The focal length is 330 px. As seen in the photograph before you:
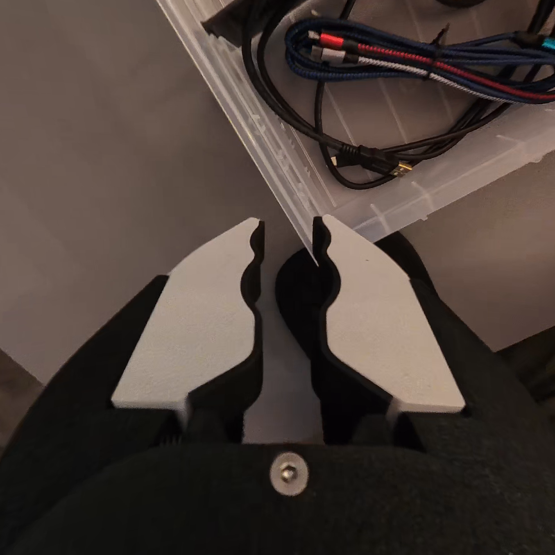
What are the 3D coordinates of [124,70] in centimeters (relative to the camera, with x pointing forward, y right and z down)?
(21.6, -10.4, -14.3)

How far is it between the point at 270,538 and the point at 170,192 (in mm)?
246

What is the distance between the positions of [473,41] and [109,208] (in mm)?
279

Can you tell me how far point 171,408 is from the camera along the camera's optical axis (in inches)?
2.61

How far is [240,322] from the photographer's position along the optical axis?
82 millimetres

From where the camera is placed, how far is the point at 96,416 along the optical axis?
6.5 centimetres

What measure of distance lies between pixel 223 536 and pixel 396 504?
24 mm

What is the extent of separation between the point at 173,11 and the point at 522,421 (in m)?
0.168

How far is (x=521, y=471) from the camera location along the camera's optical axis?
56mm

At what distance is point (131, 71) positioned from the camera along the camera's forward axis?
0.216 meters

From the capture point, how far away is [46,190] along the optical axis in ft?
0.849

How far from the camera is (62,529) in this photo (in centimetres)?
4.9

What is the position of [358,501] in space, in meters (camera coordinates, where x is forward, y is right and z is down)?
(0.050, 0.012, 0.031)

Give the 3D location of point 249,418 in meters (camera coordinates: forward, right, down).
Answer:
(0.367, -0.027, 0.143)

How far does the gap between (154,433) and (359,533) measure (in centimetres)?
3.6

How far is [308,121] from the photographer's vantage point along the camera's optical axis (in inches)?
8.89

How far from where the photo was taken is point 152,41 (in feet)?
0.678
